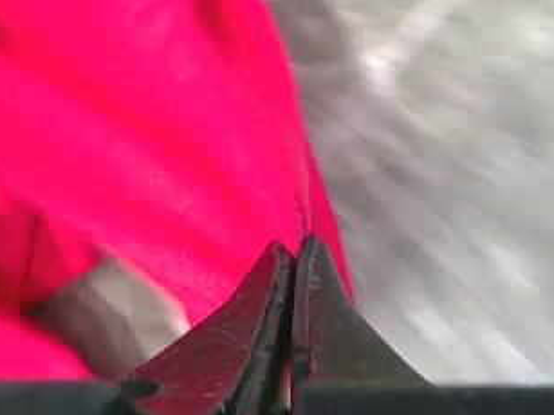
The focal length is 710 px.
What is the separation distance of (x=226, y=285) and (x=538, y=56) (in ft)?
0.38

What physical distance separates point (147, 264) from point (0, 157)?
0.189 ft

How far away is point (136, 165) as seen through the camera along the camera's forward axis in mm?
222

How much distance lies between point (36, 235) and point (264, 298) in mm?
155

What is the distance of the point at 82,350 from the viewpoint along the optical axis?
263 mm

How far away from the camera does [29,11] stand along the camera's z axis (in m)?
0.22

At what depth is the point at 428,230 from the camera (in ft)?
0.75

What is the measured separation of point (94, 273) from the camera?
0.25 meters

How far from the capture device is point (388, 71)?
0.697 feet

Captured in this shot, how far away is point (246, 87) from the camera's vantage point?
21.1 centimetres

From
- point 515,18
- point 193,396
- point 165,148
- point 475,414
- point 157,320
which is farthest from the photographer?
point 157,320

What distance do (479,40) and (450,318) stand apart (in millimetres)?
93

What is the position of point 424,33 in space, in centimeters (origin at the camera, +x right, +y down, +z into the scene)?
(4.4, -5.2, 20.6)

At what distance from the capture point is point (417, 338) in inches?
9.53

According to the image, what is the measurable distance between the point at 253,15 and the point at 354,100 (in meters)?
0.04

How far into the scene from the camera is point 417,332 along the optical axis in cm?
24.2

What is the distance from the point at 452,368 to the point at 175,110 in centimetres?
12.7

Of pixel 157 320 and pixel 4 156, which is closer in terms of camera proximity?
pixel 4 156

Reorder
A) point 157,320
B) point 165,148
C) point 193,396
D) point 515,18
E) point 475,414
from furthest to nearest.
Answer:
point 157,320 → point 165,148 → point 515,18 → point 193,396 → point 475,414

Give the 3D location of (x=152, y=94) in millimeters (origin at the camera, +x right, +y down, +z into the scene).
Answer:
(-37, -34, 216)

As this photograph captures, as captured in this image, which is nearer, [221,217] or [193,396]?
[193,396]

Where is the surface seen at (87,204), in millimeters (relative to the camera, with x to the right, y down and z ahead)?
(-60, -1, 229)

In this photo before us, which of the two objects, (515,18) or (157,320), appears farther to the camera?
(157,320)
